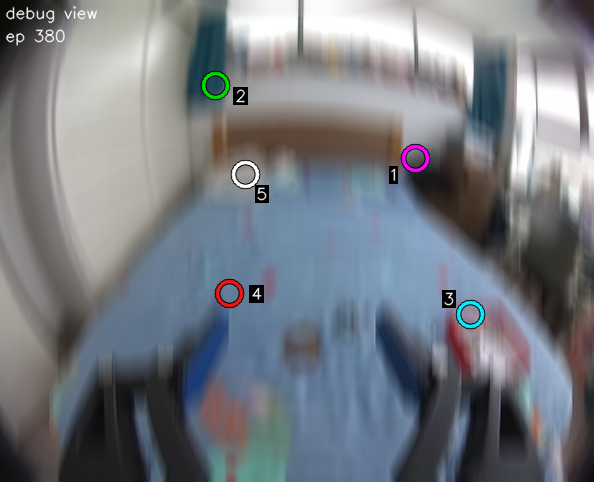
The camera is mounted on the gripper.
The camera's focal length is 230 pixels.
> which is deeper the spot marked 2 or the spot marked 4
Farther: the spot marked 2
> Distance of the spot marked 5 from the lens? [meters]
It's roughly 1.39 m from the lens.
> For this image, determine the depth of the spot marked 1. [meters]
Roughly 1.72 m from the viewpoint.
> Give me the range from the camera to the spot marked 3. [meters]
The depth is 0.46 m.
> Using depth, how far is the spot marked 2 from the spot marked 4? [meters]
Straight line: 1.69 m.
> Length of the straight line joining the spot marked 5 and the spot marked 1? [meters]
The distance is about 1.45 m.
